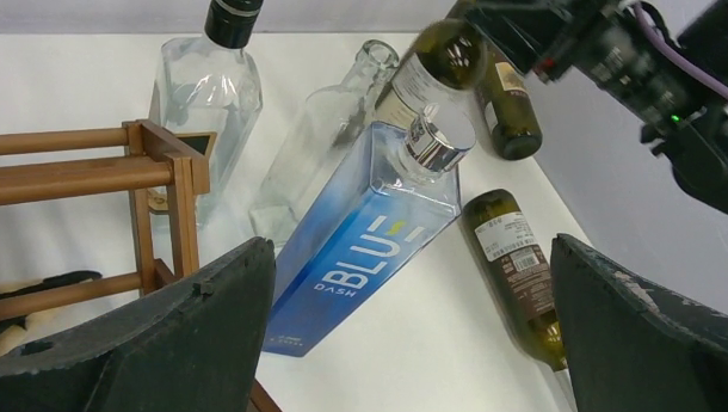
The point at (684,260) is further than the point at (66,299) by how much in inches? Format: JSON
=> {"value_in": 14.7}
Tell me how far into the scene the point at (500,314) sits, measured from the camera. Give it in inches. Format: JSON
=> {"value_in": 24.6}
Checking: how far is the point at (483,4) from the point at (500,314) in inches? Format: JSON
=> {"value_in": 14.6}
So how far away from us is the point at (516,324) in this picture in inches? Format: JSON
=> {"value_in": 23.3}
